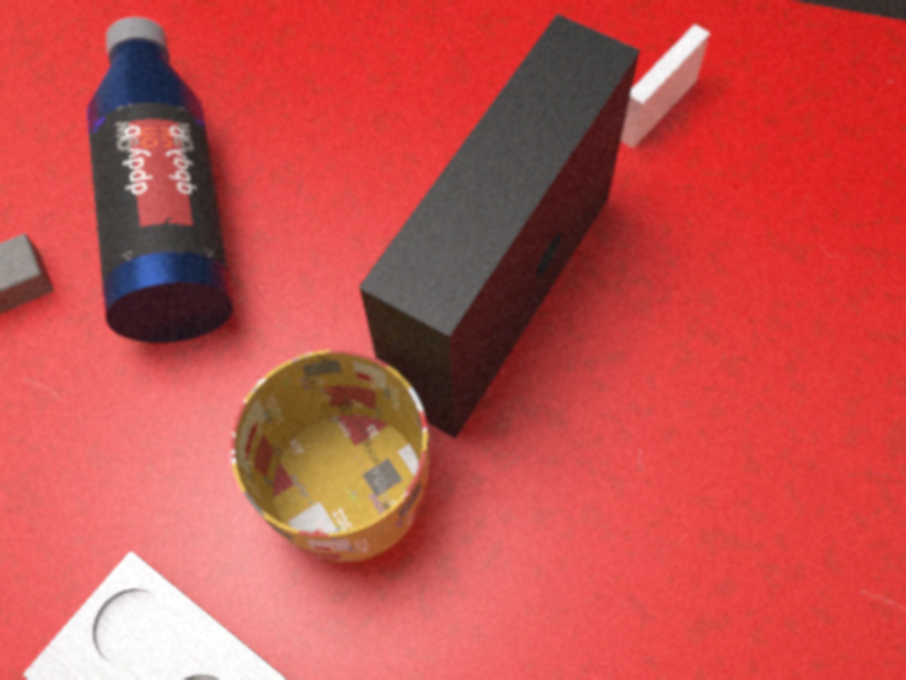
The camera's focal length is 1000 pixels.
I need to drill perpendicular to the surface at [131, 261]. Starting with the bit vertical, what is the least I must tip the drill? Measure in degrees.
~16 degrees
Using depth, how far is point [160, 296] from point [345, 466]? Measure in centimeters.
~10.8 cm
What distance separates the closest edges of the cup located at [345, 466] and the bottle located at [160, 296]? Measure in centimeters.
~5.7 cm
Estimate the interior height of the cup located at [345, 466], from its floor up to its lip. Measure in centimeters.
~5.8 cm
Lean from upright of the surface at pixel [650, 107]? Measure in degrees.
~1 degree
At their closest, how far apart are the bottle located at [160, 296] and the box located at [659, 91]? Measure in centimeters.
~20.1 cm
